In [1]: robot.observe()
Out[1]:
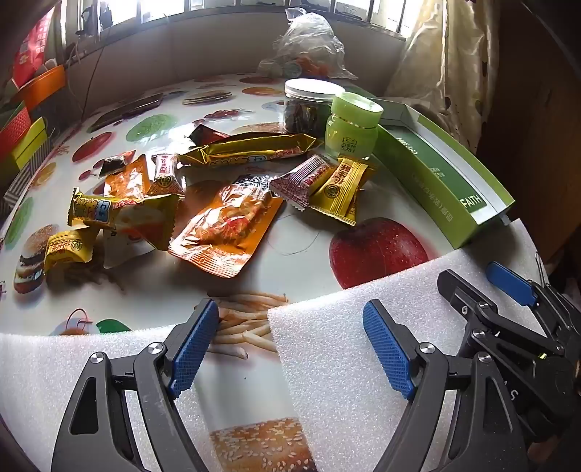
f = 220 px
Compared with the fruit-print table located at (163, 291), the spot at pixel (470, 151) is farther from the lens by 36.7 cm.
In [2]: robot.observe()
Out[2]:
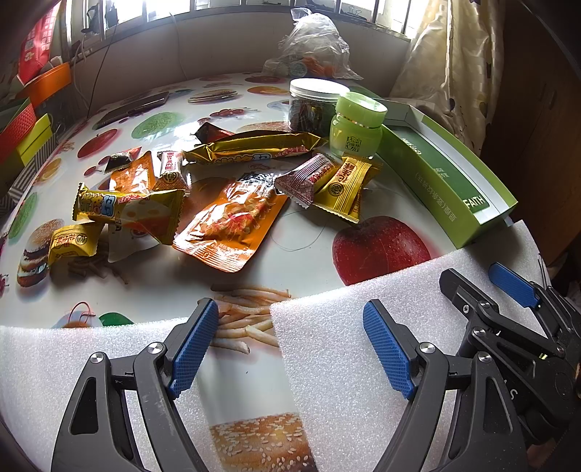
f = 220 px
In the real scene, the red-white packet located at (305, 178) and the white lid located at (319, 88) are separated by 12.8 cm, point to point.
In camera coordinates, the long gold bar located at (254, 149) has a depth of 18.9 cm.
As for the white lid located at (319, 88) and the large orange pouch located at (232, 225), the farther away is the white lid.
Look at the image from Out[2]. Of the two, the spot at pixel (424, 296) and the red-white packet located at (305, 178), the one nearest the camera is the spot at pixel (424, 296).
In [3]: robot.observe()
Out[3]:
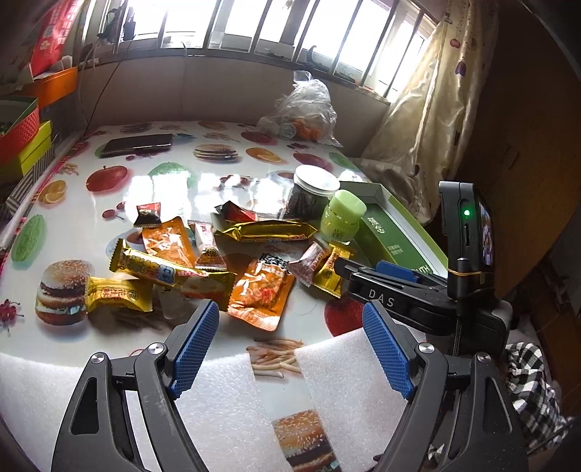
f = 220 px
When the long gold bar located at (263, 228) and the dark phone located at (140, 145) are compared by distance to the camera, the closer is the long gold bar.
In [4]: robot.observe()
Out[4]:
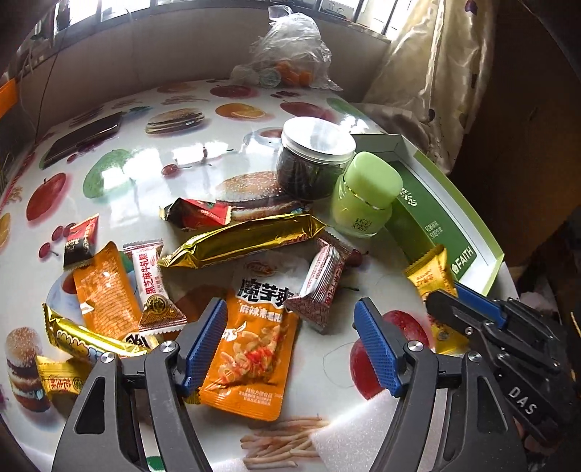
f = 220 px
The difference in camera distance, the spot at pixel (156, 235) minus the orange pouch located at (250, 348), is 3.6 cm.
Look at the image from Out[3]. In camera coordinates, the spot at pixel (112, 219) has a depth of 22.9 cm.
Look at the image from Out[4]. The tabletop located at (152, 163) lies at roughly 21.0 cm from the camera.
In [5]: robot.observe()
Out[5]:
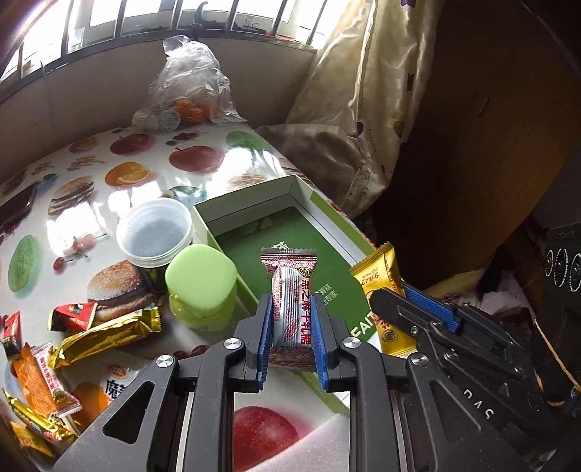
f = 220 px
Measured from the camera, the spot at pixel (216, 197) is 23.0 cm away.
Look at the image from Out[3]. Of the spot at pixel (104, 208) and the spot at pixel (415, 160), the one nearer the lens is the spot at pixel (104, 208).
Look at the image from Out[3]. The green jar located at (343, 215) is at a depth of 28.3 cm.
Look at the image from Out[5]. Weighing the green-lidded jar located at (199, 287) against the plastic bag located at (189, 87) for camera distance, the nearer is the green-lidded jar.
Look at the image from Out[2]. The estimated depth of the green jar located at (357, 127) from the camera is 18.1 cm.
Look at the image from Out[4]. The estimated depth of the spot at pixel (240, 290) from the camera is 15.3 cm.
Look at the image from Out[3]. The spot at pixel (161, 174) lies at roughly 31.9 cm from the camera.
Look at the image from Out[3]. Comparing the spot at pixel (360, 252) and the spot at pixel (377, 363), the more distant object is the spot at pixel (360, 252).
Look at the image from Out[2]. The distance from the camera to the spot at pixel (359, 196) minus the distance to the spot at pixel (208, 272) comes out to 2.7 cm.
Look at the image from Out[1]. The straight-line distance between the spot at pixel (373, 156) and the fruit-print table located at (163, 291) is 24.3 cm.
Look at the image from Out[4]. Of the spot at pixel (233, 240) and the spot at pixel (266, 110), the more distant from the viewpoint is the spot at pixel (266, 110).
